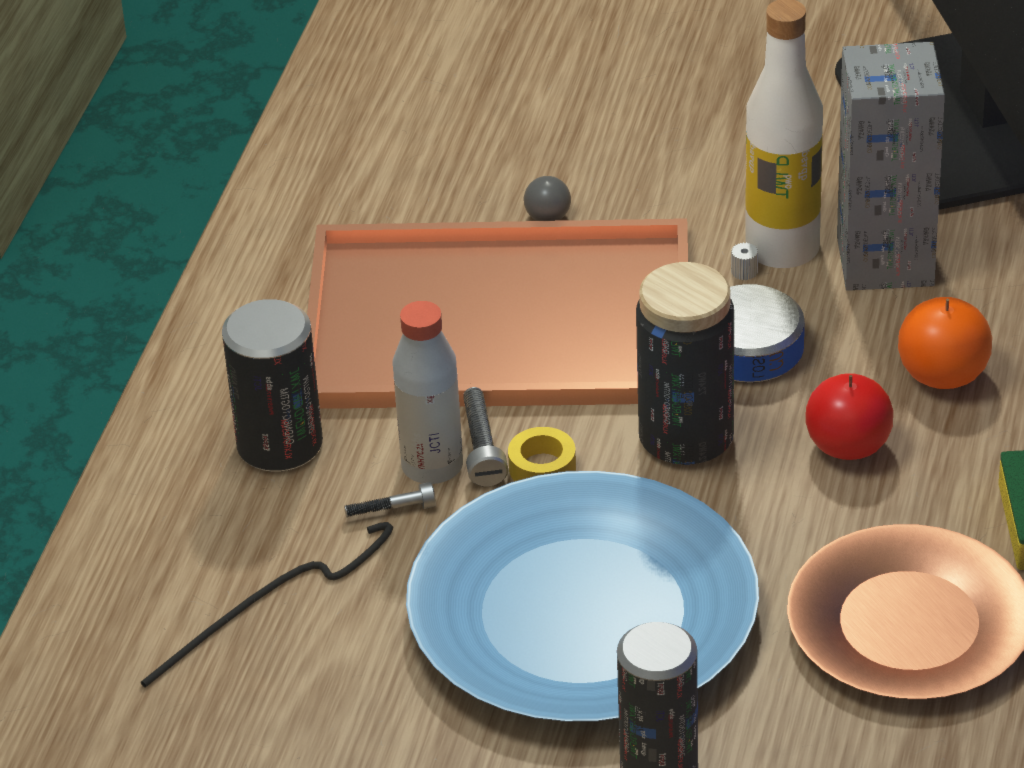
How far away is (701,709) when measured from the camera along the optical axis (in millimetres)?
2362

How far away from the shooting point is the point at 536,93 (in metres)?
2.909

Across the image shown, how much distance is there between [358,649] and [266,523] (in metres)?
0.152

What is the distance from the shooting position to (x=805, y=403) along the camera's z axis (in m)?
2.596

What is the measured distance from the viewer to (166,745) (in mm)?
2357

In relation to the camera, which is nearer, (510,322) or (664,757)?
(664,757)

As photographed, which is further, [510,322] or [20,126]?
[20,126]

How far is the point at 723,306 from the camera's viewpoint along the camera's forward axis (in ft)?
8.076

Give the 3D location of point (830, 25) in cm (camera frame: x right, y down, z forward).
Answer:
(27.9, -31.4, 296.6)

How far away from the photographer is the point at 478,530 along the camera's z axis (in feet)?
8.149

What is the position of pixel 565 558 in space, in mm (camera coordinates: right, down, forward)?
(39, 128, 2474)

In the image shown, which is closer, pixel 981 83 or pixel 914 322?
pixel 914 322

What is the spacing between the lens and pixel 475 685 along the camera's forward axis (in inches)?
92.95

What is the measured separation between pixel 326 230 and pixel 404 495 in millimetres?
323

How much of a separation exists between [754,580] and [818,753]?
0.503ft

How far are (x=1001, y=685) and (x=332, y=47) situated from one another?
93.4 centimetres

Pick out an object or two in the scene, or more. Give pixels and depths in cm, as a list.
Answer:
- plate (574, 587): 245.1 cm

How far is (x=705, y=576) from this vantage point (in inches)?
96.28
